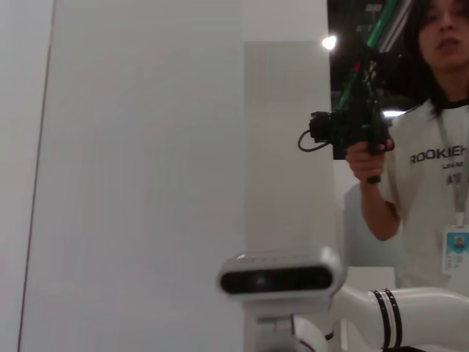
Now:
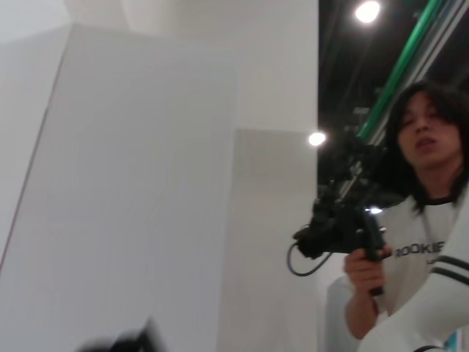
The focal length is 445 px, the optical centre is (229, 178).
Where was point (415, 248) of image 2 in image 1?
[430, 154]
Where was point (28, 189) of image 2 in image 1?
[45, 129]
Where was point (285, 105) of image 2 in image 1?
[293, 12]
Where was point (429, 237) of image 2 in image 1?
[444, 142]
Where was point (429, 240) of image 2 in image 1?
[444, 145]
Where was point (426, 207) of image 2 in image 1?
[443, 111]
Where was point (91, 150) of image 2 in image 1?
[101, 84]
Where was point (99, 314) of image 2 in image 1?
[130, 242]
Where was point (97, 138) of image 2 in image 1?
[105, 71]
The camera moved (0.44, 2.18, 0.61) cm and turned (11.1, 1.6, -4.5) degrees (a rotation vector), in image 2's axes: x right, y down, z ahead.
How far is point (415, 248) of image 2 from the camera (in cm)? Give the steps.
Match in image 1: (430, 154)
Lens distortion: small
Without the rotation = (430, 154) rotated by (-11.1, -1.6, 4.5) degrees = (415, 256)
Shift in y = 256 - 248 = 8 px, too small to triangulate
Estimated depth ~ 109.3 cm
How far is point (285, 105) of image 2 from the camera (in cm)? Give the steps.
Match in image 1: (293, 12)
Lens distortion: small
Without the rotation = (293, 12) rotated by (-11.1, -1.6, 4.5) degrees = (286, 110)
Shift in y = 110 - 105 = 5 px, too small to triangulate
Estimated depth ~ 205.1 cm
